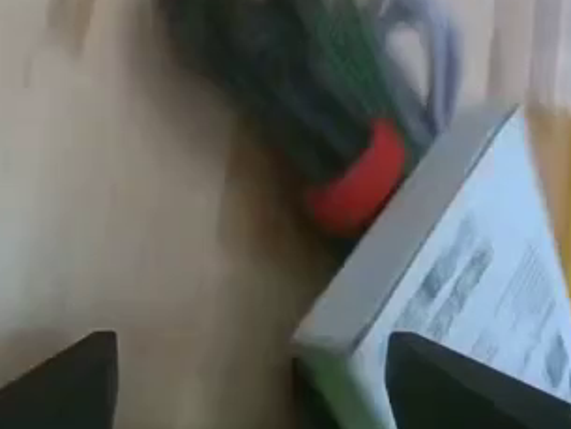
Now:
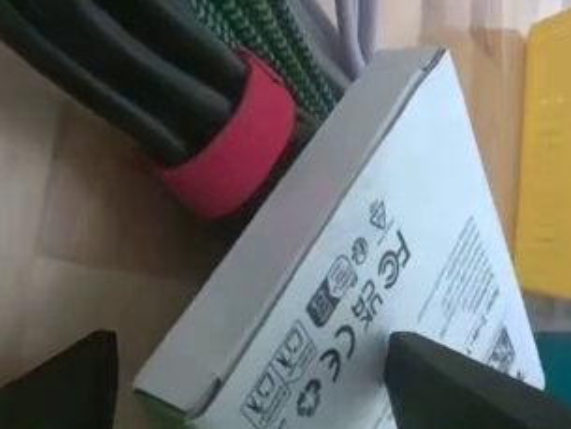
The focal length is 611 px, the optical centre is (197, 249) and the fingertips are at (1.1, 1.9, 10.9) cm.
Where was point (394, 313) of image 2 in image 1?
[476, 305]
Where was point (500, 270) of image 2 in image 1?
[556, 288]
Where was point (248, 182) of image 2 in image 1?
[374, 198]
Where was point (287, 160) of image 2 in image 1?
[396, 187]
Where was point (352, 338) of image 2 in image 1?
[449, 320]
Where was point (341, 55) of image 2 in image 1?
[432, 114]
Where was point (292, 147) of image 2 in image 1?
[400, 178]
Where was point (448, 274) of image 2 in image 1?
[516, 283]
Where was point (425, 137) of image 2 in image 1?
[499, 175]
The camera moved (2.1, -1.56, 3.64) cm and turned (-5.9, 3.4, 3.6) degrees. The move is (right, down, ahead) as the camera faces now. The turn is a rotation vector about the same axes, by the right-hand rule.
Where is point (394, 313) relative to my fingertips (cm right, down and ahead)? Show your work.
Same point in image 1: (476, 305)
Lens distortion: small
Without the rotation = (476, 305) rotated by (5.9, -3.4, -3.6) degrees = (434, 225)
Parallax in y = 225 - 313 = -88 px
Pixels from centre = 225 - 249 = -24 px
Depth = (focal length * move down - pixels from centre * move ahead) / parallax = (611 * (-1.56) - (-24) * 3.64) / (-88) = (-953.16 - (-87.36)) / (-88) = -865.8 / (-88) = 9.8 cm
Right of the camera = (x - centre x) * depth / focal length = (394 - 197) * 9.8 / 611 = 3.2 cm
Down from the camera = (y - centre y) * depth / focal length = (313 - 249) * 9.8 / 611 = 1.0 cm
From the fingertips = (right, down, depth) - fingertips = (3.2, 1.0, 9.8) - (1.1, 1.9, 10.9) = (2.1, -0.9, -1.1) cm
Would closing now pinch that exact spot? maybe
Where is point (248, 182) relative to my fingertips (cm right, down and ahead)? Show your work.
Same point in image 1: (374, 198)
Lens distortion: small
Without the rotation = (374, 198) rotated by (5.9, -3.4, -3.6) degrees = (332, 125)
Parallax in x = 332 - 248 = 84 px
Pixels from centre = 332 - 197 = 135 px
Depth = (focal length * move right - pixels from centre * move ahead) / parallax = (611 * 2.1 - 135 * 3.64) / 84 = (1283.1 - 491.4) / 84 = 791.7 / 84 = 9.4 cm
Right of the camera = (x - centre x) * depth / focal length = (248 - 197) * 9.4 / 611 = 0.8 cm
Down from the camera = (y - centre y) * depth / focal length = (182 - 249) * 9.4 / 611 = -1.0 cm
From the fingertips = (right, down, depth) - fingertips = (0.8, -1.0, 9.4) - (1.1, 1.9, 10.9) = (-0.3, -2.9, -1.5) cm
Would closing now pinch that exact spot? no
